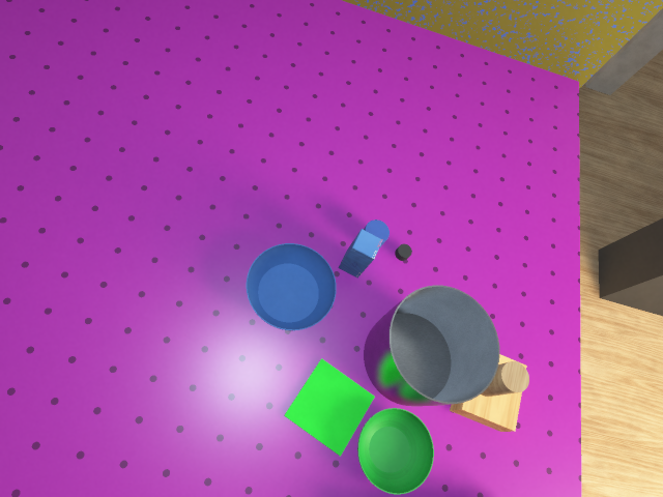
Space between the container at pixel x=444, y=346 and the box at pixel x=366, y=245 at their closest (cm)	5.8
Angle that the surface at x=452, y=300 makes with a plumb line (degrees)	1
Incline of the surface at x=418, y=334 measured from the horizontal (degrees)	0
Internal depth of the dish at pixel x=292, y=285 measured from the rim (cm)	3.0
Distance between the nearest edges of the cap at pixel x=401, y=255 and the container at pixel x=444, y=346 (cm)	7.0
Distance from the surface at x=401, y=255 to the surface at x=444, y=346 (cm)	13.1
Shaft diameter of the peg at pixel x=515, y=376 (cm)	3.3
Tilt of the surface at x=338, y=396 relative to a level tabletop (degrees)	0
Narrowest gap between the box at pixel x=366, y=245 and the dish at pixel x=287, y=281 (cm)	2.0
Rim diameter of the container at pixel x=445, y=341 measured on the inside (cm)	12.1
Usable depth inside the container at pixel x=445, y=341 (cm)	10.8
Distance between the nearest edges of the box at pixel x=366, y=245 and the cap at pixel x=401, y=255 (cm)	4.3
